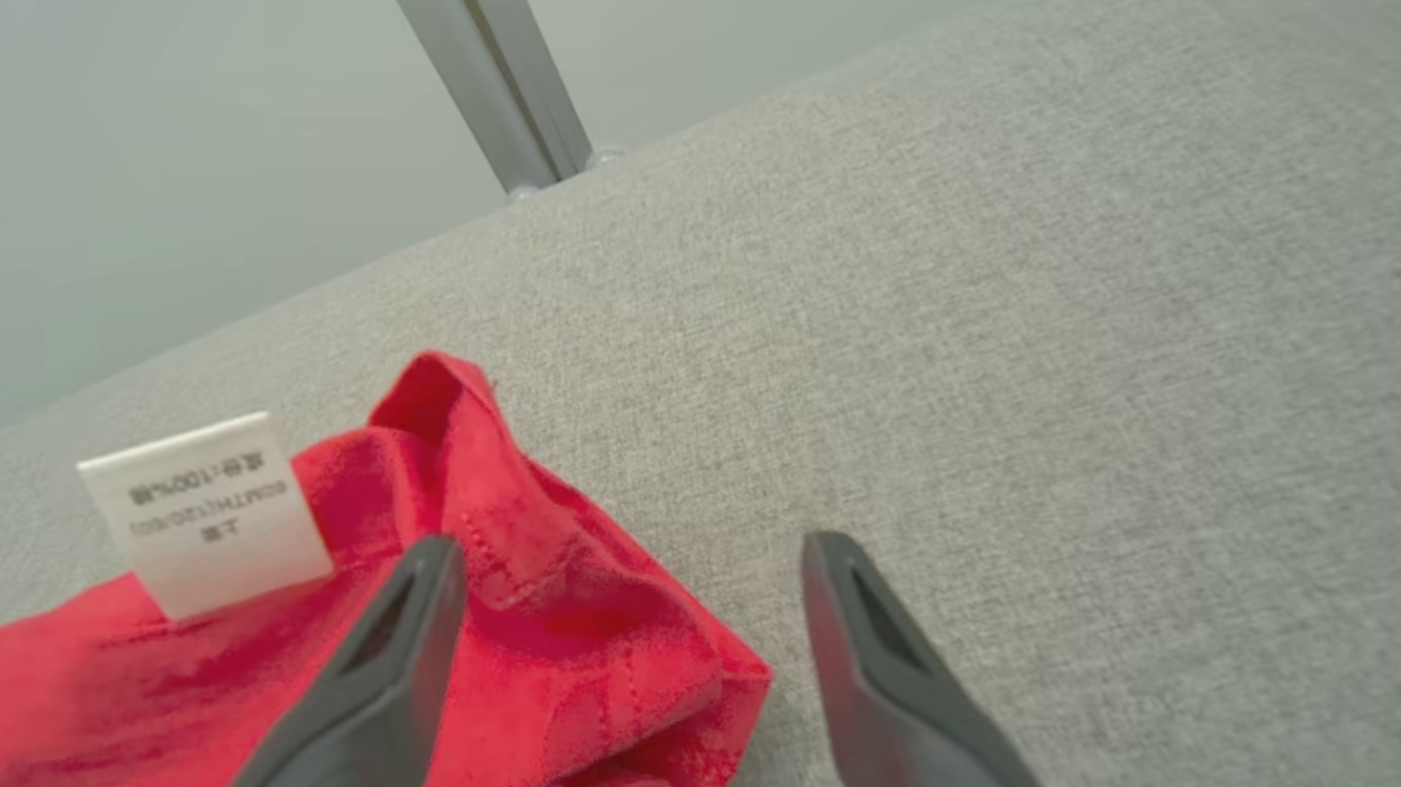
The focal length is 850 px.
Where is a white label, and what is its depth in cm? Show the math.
Location: (203, 499)
Opposite edges: (119, 545), (301, 489)
Apparent span = sqrt((301 - 119)**2 + (545 - 489)**2) = 190 px
Real span ~ 2.7 cm
Distance from the camera = focal length * real span / apparent span = 850 * 2.7 / 190 = 12.1 cm
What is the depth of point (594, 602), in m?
0.122
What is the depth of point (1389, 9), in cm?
21.3
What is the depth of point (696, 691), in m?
0.124
